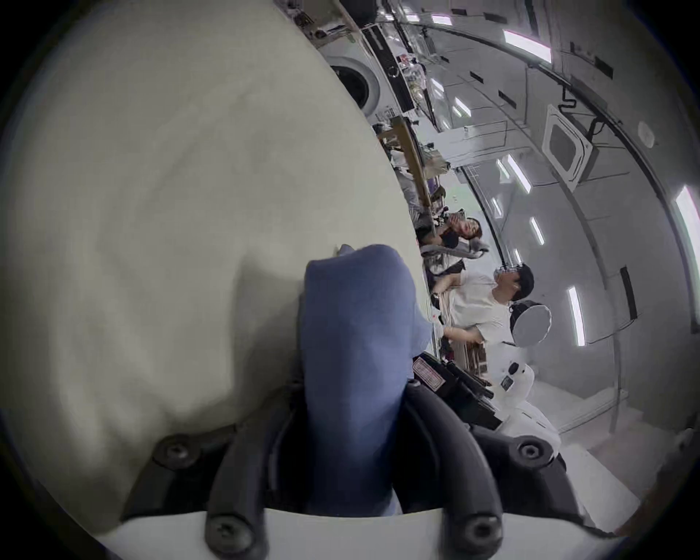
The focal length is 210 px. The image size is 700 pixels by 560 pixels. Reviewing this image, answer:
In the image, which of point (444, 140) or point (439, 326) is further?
point (444, 140)

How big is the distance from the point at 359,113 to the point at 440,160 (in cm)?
103.3

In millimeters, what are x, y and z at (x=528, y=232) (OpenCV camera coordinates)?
(6115, -1674, 5317)

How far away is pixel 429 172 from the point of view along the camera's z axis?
1416mm

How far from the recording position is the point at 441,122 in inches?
223.00

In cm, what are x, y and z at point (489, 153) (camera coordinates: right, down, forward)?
(455.2, -416.2, 497.1)

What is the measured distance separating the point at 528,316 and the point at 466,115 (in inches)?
263.69

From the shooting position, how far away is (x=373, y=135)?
2.414 ft

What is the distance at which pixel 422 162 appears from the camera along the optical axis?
1354mm

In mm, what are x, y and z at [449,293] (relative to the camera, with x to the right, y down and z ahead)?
(660, 87, 1281)

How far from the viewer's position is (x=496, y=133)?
14.179ft

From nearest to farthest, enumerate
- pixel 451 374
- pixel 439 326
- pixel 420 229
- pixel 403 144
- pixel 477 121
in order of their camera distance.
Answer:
pixel 451 374
pixel 439 326
pixel 403 144
pixel 420 229
pixel 477 121

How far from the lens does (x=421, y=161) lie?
52.75 inches

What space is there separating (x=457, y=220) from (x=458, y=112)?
7.171 metres

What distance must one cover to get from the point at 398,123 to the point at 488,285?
1.195 m

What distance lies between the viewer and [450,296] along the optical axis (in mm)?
1271

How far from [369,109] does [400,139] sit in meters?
0.300

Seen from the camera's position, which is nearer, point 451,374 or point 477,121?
point 451,374

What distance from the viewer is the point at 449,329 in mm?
1229

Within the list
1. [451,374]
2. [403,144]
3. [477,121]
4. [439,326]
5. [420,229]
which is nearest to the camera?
[451,374]

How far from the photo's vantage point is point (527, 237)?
5.427m

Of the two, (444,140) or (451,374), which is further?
(444,140)

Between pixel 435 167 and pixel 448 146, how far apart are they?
542.7cm
